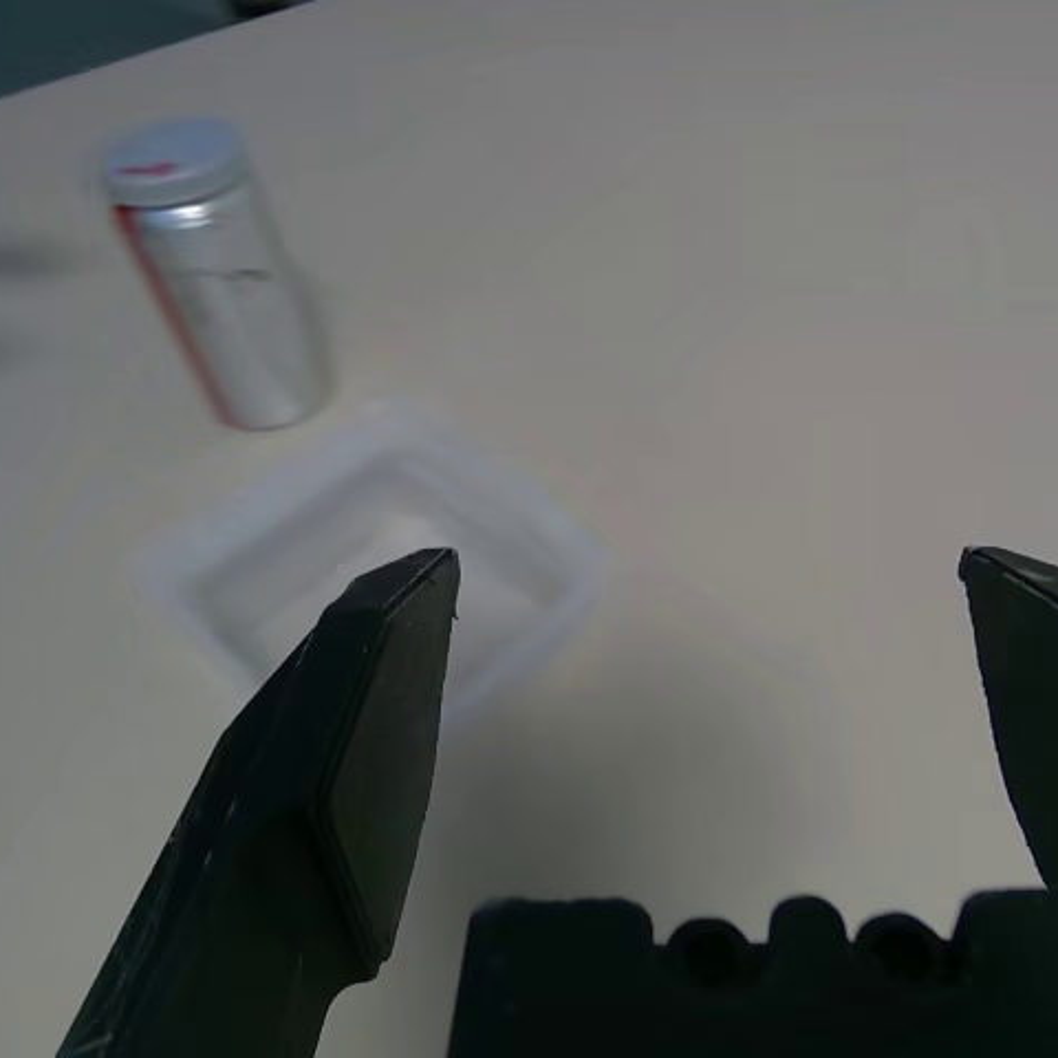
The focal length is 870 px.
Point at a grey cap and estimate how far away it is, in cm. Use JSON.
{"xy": [173, 164], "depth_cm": 29.8}
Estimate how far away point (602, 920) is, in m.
0.062
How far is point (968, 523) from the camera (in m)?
0.316
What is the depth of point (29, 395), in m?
0.399
